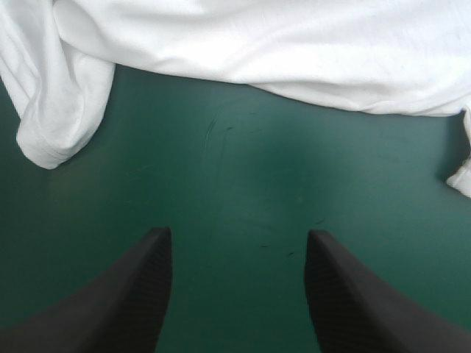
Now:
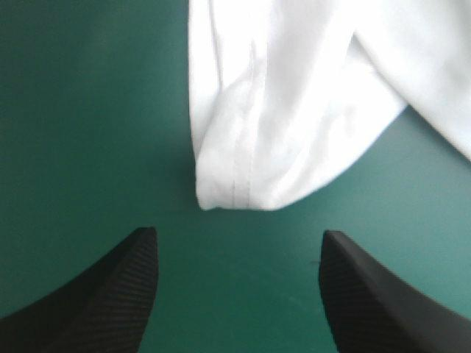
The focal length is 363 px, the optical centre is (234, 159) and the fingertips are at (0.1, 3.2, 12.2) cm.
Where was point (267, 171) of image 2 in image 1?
[49, 126]
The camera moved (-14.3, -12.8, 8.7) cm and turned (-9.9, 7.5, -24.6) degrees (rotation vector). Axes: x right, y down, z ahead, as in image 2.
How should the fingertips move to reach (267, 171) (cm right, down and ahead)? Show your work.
Match in image 1: (49, 126)
Lens distortion: small
Without the rotation = (49, 126) rotated by (9.9, -7.5, 24.6) degrees = (24, -39)
Shift in x = 24 - 267 = -243 px
Pixels from centre = 24 - 234 = -210 px
Depth = (focal length * move right - pixels from centre * move ahead) / shift = (363 * (-14.3) - (-210) * 8.7) / (-243) = (-5190.9 - (-1827)) / (-243) = -3363.9 / (-243) = 13.8 cm
Right of the camera = (x - centre x) * depth / focal length = (267 - 234) * 13.8 / 363 = 1.3 cm
Down from the camera = (y - centre y) * depth / focal length = (171 - 159) * 13.8 / 363 = 0.5 cm
Offset = (right, down, depth) - fingertips = (1.3, 0.5, 13.8) - (0.1, 3.2, 12.2) = (1.2, -2.7, 1.6) cm
Between the fingers? no
